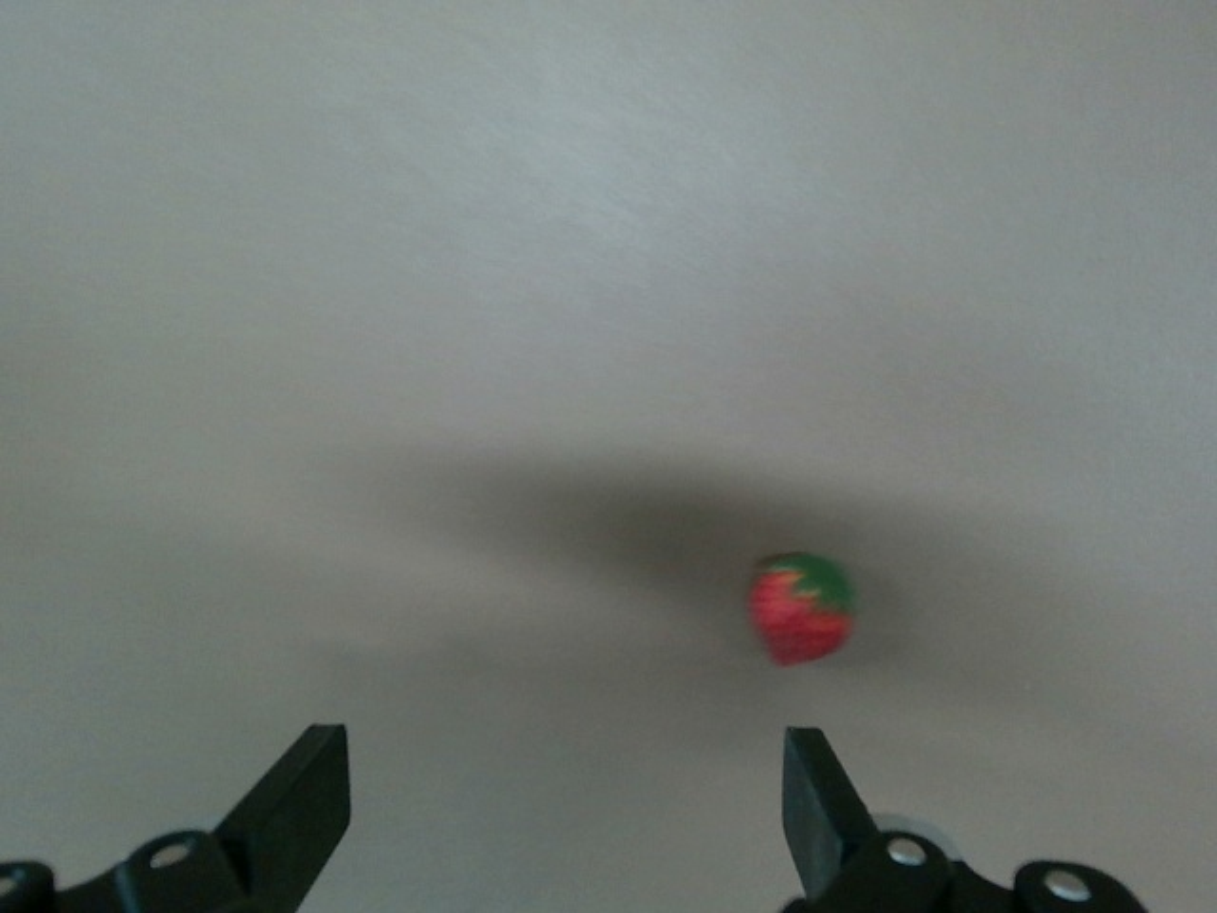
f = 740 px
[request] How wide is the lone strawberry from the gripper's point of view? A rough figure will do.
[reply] Roughly 3cm
